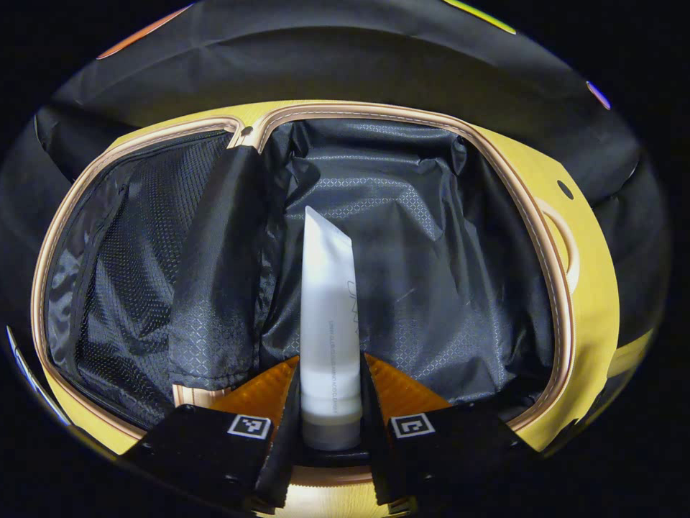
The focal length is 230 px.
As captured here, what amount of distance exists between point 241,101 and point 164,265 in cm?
33.6

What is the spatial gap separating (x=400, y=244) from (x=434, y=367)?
106mm

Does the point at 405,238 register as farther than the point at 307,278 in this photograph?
Yes

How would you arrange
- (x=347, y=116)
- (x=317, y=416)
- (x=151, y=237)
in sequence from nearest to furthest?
(x=317, y=416), (x=151, y=237), (x=347, y=116)

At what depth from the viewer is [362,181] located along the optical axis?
19.6cm

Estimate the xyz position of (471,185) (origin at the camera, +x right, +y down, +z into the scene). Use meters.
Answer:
(0.119, -0.078, 0.179)

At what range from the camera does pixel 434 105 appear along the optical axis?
28.3cm

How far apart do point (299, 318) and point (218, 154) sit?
6.31 inches

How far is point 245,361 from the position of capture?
0.102 metres

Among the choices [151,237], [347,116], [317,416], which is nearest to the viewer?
[317,416]

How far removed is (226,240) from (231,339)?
0.056m

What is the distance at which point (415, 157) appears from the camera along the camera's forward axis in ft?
0.688

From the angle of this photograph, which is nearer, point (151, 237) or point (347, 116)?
point (151, 237)

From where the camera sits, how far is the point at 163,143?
144mm

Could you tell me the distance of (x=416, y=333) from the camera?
140mm

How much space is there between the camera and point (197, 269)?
0.091m

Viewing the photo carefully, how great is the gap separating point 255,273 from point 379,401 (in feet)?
0.336

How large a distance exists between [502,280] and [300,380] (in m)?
0.156

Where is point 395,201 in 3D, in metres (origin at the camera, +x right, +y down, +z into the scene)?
(0.044, -0.056, 0.190)

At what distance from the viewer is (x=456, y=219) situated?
17.8 centimetres

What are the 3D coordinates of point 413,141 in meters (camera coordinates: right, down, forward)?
(0.070, -0.133, 0.193)

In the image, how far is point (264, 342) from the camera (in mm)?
130
